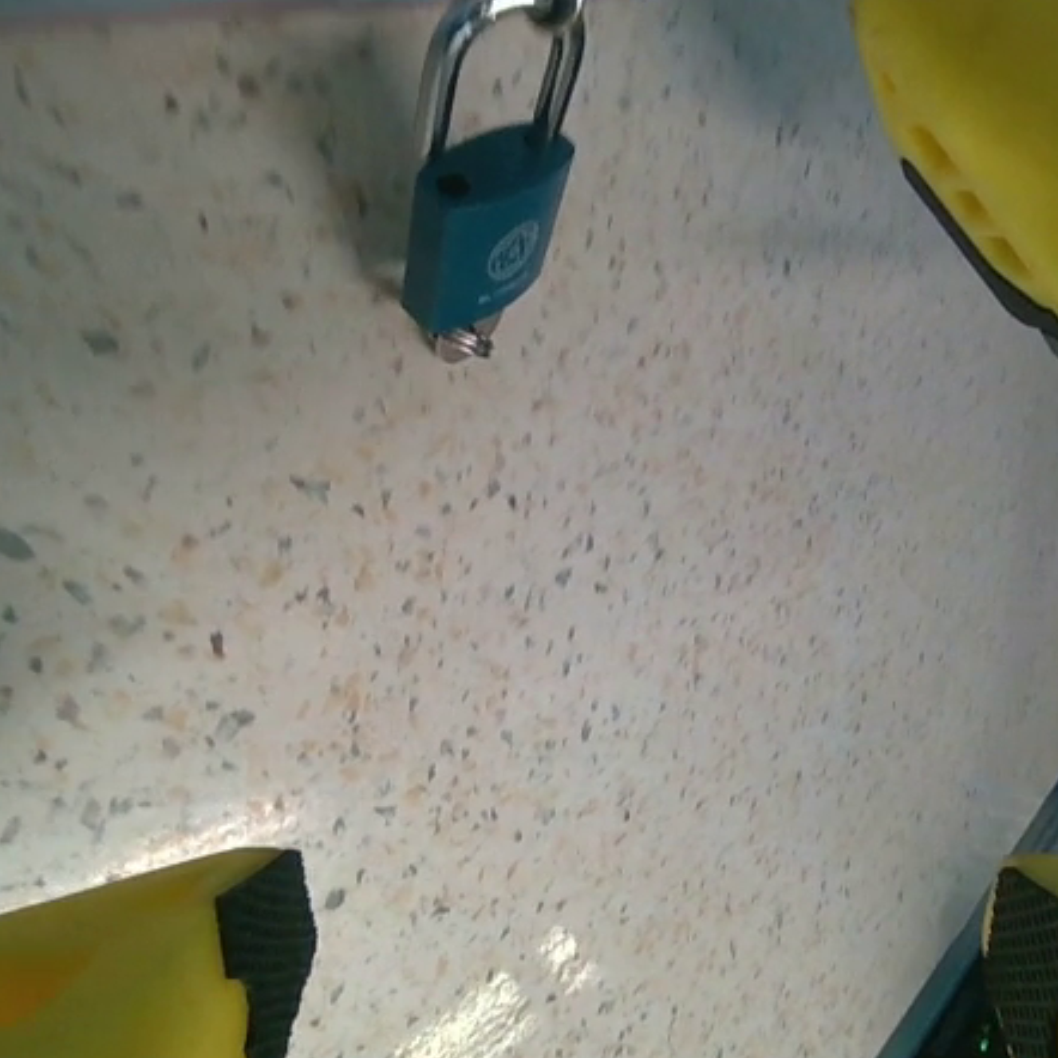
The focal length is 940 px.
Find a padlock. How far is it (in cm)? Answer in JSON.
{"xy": [489, 228], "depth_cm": 12.8}
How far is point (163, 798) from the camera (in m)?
0.125
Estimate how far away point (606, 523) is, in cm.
19.3
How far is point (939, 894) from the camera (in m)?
0.395
